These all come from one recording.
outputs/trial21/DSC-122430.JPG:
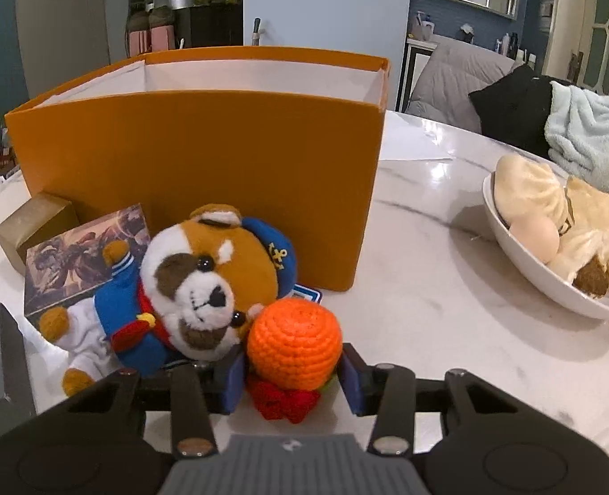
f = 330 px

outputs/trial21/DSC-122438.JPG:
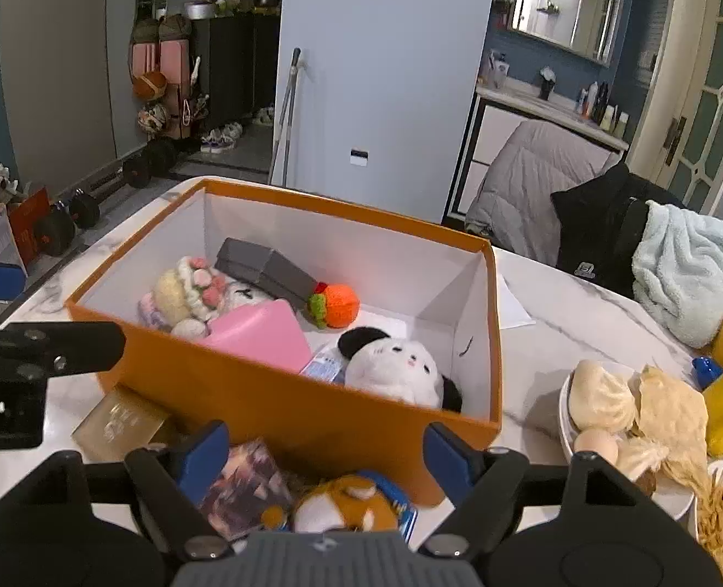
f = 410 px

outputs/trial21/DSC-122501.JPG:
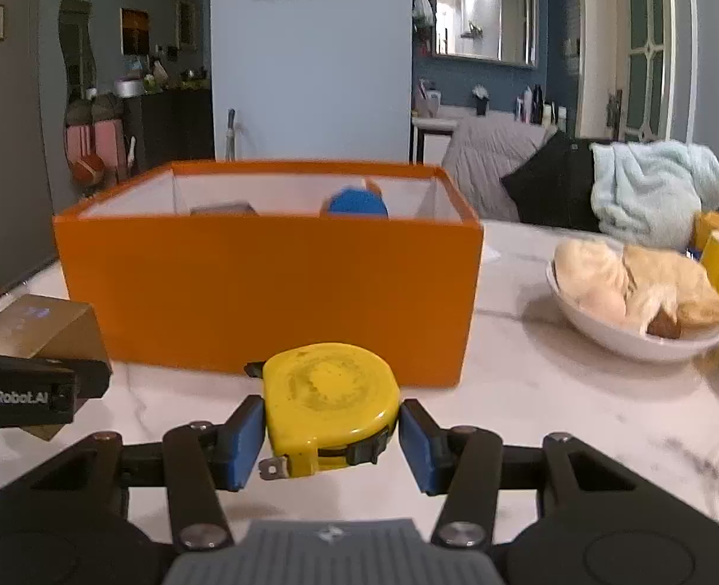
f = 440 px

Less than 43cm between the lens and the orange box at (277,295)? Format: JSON {"result": true}
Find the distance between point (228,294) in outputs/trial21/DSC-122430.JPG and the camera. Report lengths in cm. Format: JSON {"result_cm": 13.5}
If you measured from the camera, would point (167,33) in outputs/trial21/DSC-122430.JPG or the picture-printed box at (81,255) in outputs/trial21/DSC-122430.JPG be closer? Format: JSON {"result": "picture-printed box at (81,255) in outputs/trial21/DSC-122430.JPG"}
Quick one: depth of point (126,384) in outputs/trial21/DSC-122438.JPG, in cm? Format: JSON {"result_cm": 26.5}
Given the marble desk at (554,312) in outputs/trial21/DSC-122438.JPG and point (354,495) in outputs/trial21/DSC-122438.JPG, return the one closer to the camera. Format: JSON {"result": "point (354,495) in outputs/trial21/DSC-122438.JPG"}
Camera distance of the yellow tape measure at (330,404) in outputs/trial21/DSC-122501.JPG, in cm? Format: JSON {"result_cm": 13.1}
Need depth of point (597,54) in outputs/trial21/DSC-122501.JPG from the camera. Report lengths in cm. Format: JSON {"result_cm": 154.8}
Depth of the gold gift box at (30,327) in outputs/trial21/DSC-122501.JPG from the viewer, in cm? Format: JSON {"result_cm": 15.8}
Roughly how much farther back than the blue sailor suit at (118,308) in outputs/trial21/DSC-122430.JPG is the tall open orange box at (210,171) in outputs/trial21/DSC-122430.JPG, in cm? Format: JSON {"result_cm": 3.8}
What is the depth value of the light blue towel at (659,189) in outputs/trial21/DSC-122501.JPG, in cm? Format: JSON {"result_cm": 59.4}
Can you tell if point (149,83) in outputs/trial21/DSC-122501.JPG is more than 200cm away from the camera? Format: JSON {"result": true}
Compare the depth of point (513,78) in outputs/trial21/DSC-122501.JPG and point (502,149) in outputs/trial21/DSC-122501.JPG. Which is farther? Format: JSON {"result": "point (513,78) in outputs/trial21/DSC-122501.JPG"}
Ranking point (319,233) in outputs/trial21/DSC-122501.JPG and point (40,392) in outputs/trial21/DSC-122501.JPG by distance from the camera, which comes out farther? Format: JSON {"result": "point (319,233) in outputs/trial21/DSC-122501.JPG"}
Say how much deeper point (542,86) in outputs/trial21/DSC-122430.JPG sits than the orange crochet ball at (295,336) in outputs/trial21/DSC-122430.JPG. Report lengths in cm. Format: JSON {"result_cm": 35.9}
